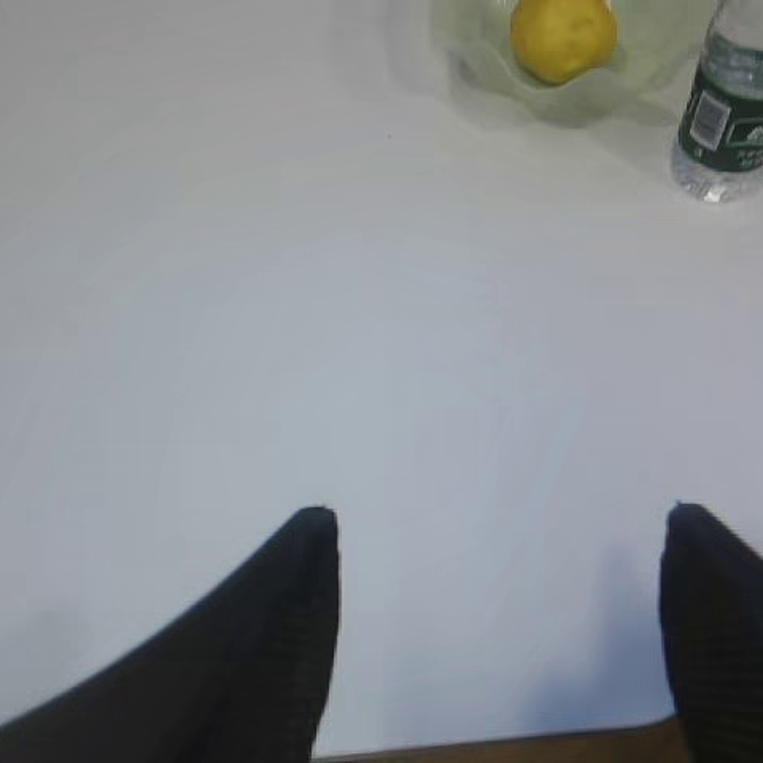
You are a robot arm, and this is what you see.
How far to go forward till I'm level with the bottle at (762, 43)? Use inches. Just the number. 13.6
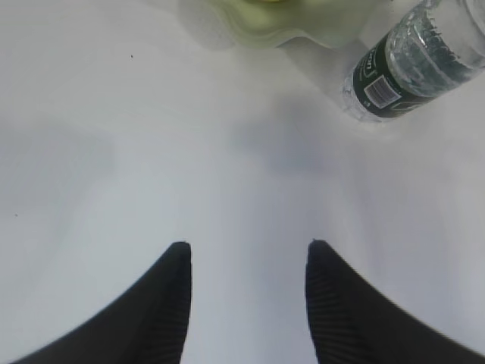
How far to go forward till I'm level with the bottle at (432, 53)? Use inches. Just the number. 5.4
